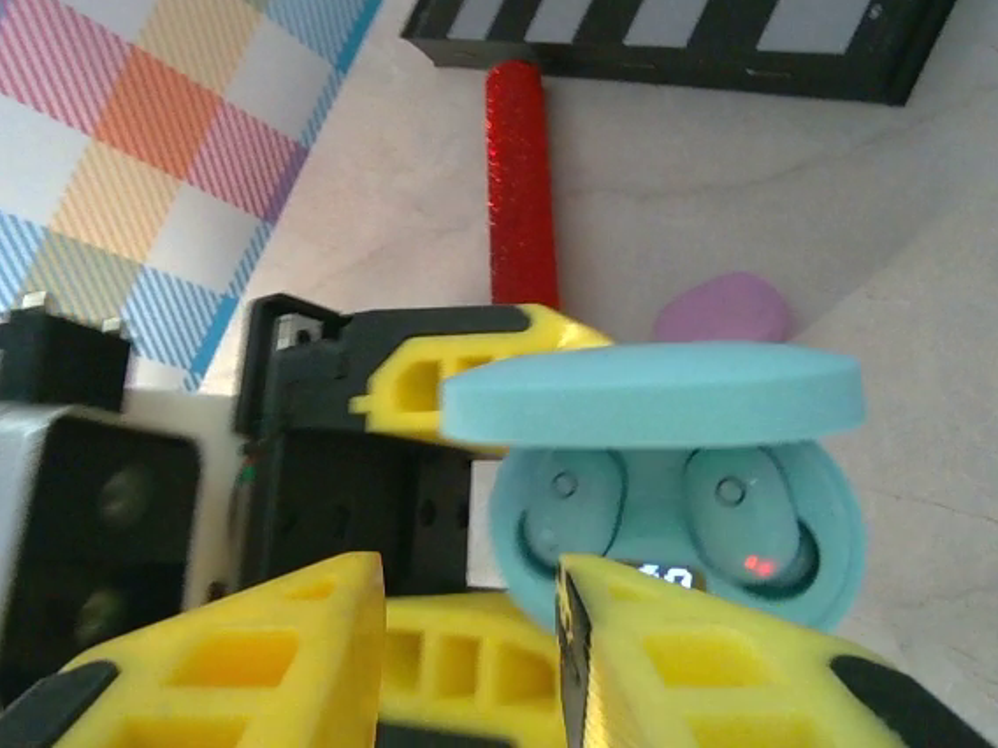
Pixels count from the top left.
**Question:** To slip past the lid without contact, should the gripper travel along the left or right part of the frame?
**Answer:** left

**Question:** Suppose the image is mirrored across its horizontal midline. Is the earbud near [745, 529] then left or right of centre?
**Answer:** right

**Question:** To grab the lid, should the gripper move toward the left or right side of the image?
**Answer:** right

